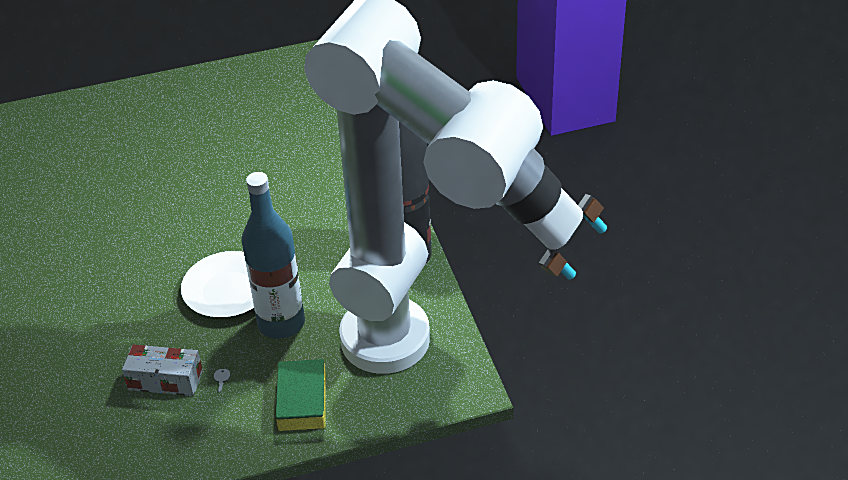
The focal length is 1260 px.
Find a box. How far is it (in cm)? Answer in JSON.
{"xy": [162, 370], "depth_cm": 187.8}
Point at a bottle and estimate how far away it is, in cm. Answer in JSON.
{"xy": [271, 265], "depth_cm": 186.7}
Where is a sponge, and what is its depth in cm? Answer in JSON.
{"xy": [301, 395], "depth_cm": 185.4}
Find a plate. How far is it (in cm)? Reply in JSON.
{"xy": [218, 285], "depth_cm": 206.3}
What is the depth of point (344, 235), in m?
2.14
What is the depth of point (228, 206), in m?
2.21
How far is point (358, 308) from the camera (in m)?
1.84
